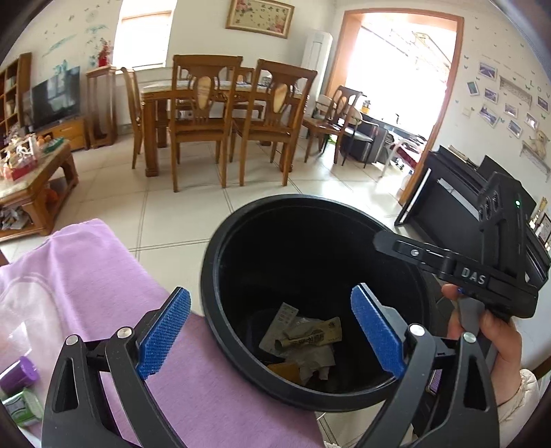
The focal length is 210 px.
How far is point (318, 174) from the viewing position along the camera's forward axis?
2071 millimetres

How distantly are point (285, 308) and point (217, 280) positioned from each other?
0.26 m

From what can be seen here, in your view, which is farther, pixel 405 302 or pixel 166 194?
pixel 166 194

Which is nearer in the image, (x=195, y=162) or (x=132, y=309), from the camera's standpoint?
(x=132, y=309)

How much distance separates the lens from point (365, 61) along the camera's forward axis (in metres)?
2.50

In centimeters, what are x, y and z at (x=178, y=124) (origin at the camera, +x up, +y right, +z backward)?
(71.2, -61.9, -119.9)

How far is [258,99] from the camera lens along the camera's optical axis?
1.29 meters

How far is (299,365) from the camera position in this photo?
0.33 meters

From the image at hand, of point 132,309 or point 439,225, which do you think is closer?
point 132,309

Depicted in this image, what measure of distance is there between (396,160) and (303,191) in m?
2.52

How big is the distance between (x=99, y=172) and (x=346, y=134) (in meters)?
2.72

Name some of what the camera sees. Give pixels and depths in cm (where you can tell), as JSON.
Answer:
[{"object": "black piano", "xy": [458, 193]}, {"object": "round black trash bin", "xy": [220, 248], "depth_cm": 20.2}, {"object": "purple cloth", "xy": [103, 272], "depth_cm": 16.0}, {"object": "purple jar", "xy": [20, 374]}, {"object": "cluttered coffee table", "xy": [34, 172]}, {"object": "green packet", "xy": [22, 408]}]

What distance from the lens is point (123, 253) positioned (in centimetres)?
19.1

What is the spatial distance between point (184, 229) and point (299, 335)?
3.325 feet

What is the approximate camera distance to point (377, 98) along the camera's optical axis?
298.1 cm

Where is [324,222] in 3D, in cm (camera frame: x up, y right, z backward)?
(1.2, 8.0, -30.9)

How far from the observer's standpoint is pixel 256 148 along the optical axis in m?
2.28

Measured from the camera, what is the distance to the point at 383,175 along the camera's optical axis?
8.341ft
